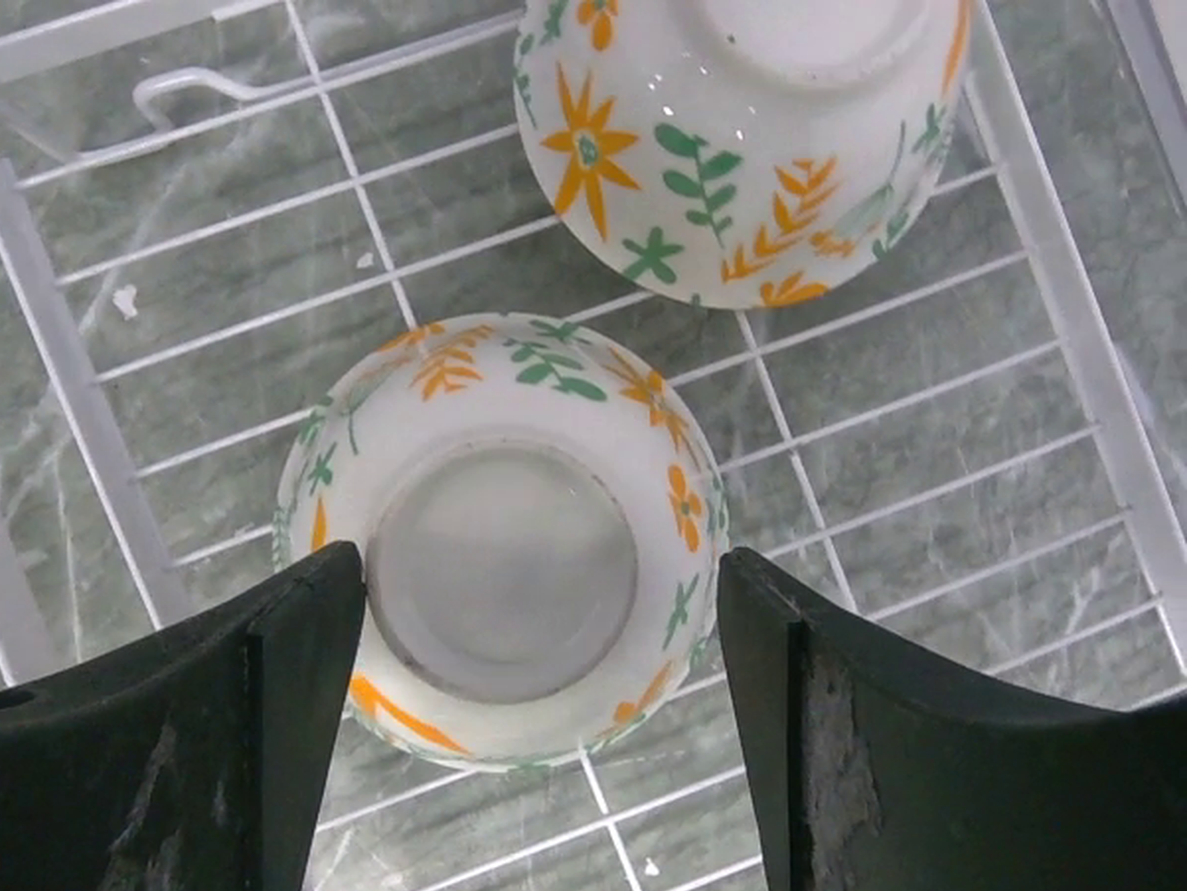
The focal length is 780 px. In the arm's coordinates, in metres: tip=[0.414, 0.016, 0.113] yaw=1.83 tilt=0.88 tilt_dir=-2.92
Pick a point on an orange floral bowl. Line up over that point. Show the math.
Orange floral bowl: at (518, 475)
Where the gripper would land: (553, 555)
Offset right in the picture ≈ -0.007 m
Offset up in the picture ≈ 0.015 m
Picture right, in the arm's axes = (cos(yaw), sin(yaw)) = (cos(1.83), sin(1.83)) = (-0.256, 0.967)
Picture up, in the arm's axes = (-sin(yaw), cos(yaw)) = (-0.967, -0.256)
Move = offset right · picture right + offset up · picture up = -0.007 · (-0.256, 0.967) + 0.015 · (-0.967, -0.256) = (-0.013, -0.011) m
Target = tip + move = (0.414, 0.016) + (-0.013, -0.011) = (0.401, 0.005) m
Distance to move = √((-0.013)² + (-0.011)²) = 0.017 m
Lined up already (within 0.02 m)? 0.017 < 0.02, so yes
